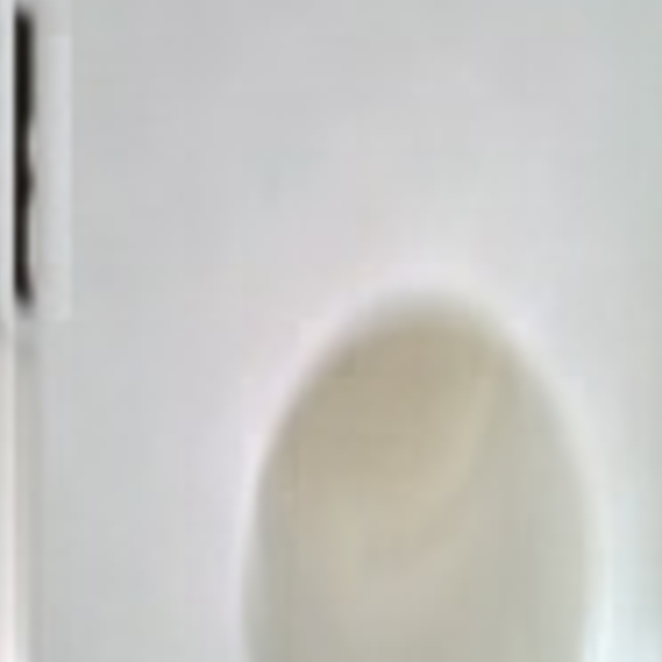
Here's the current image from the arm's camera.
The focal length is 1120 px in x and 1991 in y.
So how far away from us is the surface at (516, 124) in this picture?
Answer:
around 7.7 cm
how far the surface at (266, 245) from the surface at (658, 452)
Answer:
around 3.0 cm
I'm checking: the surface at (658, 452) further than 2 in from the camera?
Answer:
yes
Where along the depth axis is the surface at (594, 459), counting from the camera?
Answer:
around 8.3 cm
